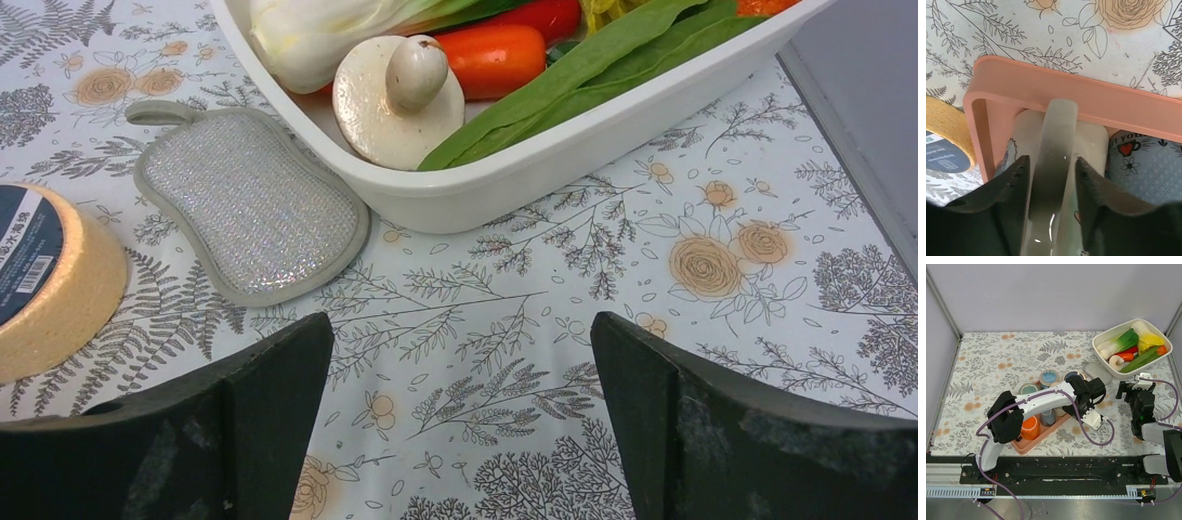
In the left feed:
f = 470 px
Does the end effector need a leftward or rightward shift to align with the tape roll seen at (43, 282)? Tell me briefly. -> For alignment with the tape roll seen at (43, 282), the direction of travel is left.
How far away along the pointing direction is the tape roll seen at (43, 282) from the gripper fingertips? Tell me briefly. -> The approach-axis offset between the TCP and the tape roll seen at (43, 282) is 0.051 m.
